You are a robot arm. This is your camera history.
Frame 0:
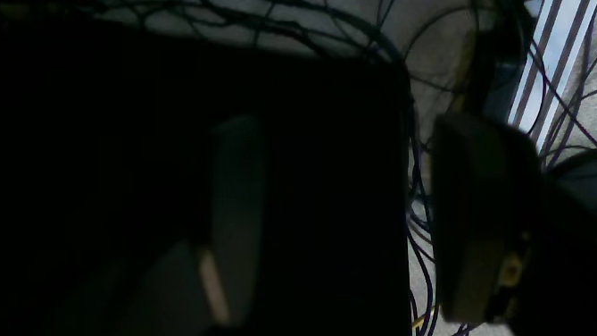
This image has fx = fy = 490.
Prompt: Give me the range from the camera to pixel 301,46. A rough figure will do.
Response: 67 cm

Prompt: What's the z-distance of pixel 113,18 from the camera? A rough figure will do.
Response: 69 cm

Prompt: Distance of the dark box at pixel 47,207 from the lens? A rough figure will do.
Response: 37 cm

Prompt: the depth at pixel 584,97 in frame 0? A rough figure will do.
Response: 63 cm

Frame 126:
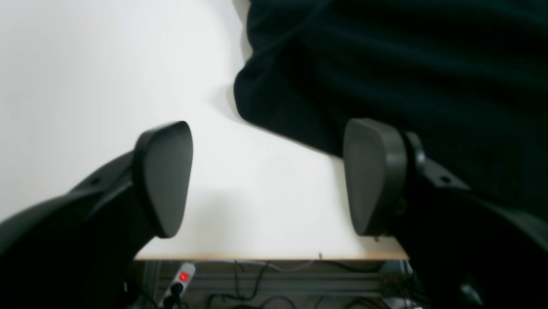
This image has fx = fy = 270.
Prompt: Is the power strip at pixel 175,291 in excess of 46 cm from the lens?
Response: yes

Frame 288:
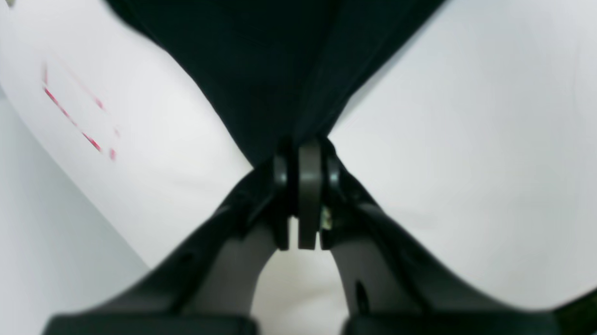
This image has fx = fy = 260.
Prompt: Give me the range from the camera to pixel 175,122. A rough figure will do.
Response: 26 cm

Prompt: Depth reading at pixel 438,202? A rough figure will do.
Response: 16 cm

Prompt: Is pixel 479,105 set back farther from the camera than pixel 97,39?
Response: no

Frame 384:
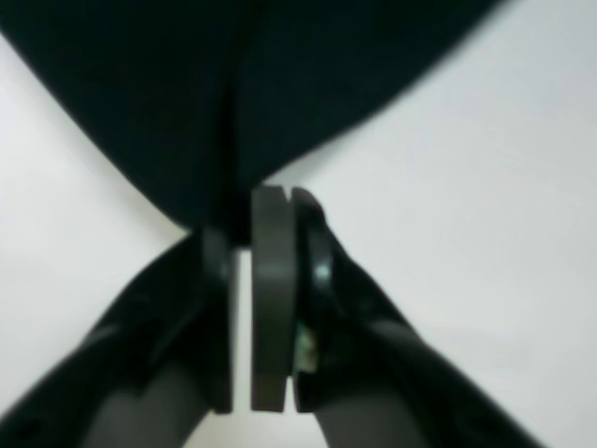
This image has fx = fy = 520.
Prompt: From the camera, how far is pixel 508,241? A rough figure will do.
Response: 15 cm

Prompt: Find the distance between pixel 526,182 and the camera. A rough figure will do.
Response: 14 cm

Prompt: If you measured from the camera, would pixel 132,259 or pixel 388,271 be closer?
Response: pixel 388,271

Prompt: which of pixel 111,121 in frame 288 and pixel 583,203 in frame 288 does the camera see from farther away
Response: pixel 111,121 in frame 288

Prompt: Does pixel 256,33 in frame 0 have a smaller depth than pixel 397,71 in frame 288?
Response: no

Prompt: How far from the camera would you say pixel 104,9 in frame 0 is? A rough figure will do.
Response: 69 cm

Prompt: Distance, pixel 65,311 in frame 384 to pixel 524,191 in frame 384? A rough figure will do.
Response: 20 cm

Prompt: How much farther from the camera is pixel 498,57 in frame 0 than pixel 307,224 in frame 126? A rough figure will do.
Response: 40 cm

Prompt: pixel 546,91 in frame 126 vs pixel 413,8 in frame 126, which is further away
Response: pixel 413,8 in frame 126

